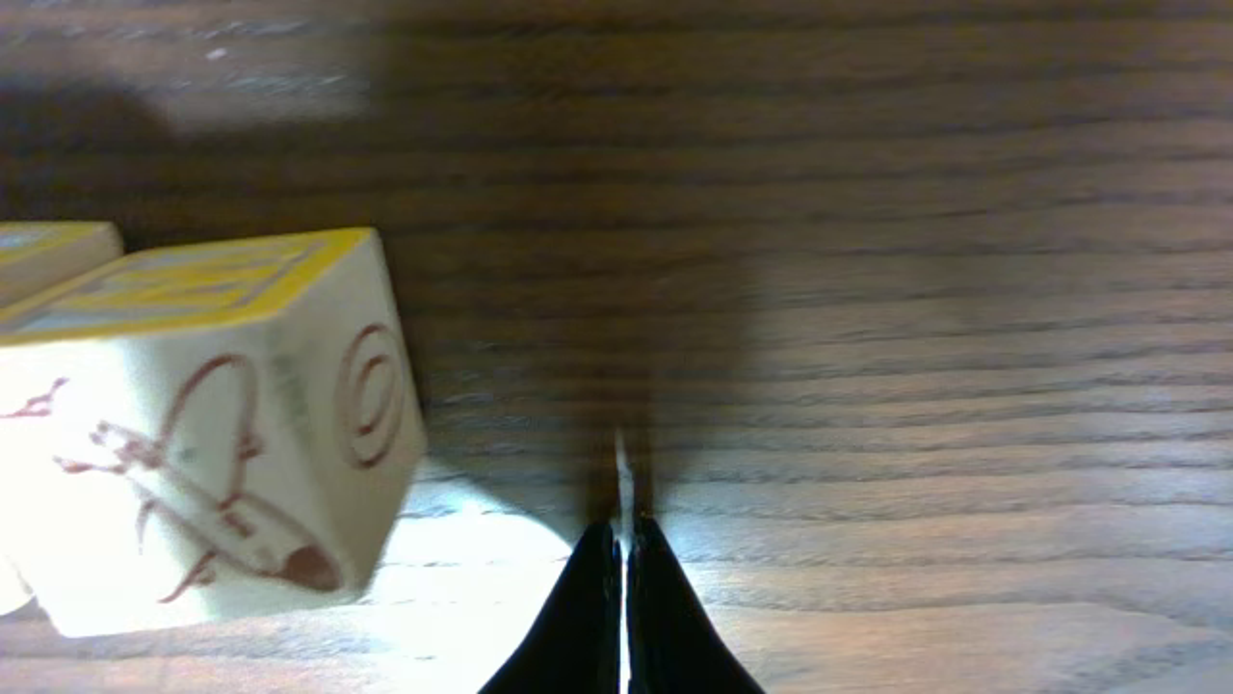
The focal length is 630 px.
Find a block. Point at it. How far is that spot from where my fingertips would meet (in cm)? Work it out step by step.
Where the fingertips would meet: pixel (609, 574), depth ≈ 9.5 cm
Block: pixel (212, 425), depth ≈ 5.2 cm
Forward = object depth - fingertip depth = 5.2 - 9.5 = -4.3 cm
Right of the fingertips ≈ -3.3 cm
Down from the fingertips ≈ -2.8 cm
Total distance = √(forward² + right² + down²) = √((-4.3)² + (-3.3)² + (-2.8)²) = 6.1 cm
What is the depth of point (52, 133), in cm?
6.8
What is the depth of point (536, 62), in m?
0.069
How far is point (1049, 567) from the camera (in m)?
0.105
